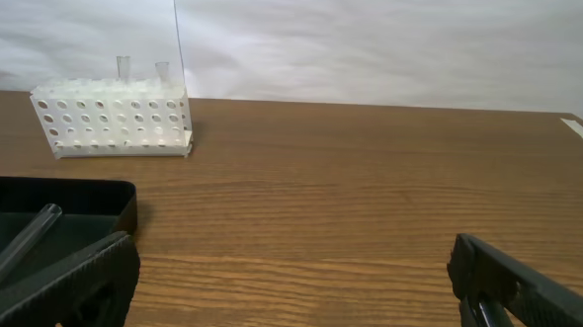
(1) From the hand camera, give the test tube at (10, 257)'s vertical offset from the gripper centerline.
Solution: 14.3 centimeters down
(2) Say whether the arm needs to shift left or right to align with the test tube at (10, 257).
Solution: Left
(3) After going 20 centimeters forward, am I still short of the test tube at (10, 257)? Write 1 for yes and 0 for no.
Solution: 0
